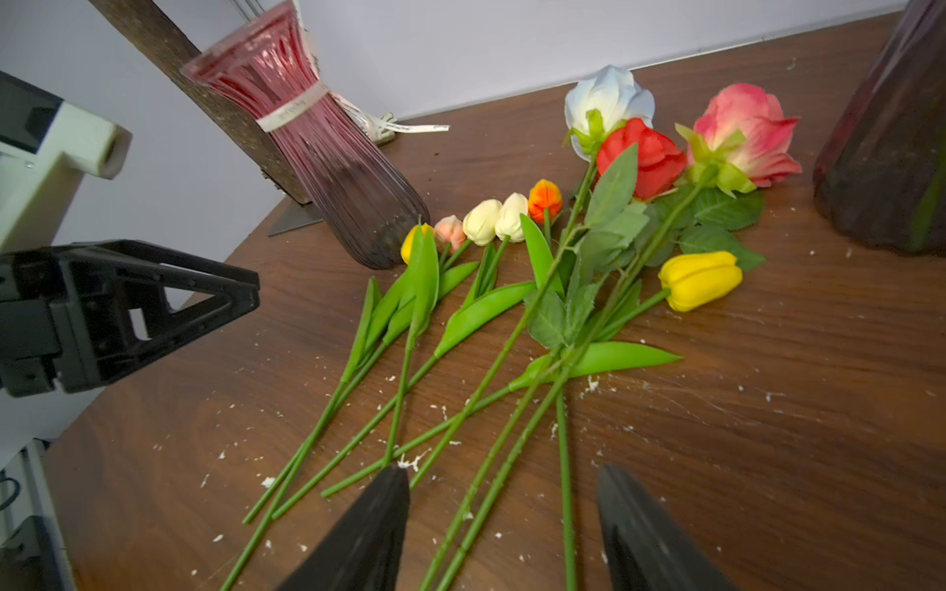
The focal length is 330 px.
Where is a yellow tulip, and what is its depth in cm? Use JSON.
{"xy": [697, 278], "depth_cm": 20.7}
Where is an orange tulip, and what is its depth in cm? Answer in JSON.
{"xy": [543, 195], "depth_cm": 30.8}
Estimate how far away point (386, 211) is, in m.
0.358
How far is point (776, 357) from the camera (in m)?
0.191
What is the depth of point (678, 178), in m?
0.257
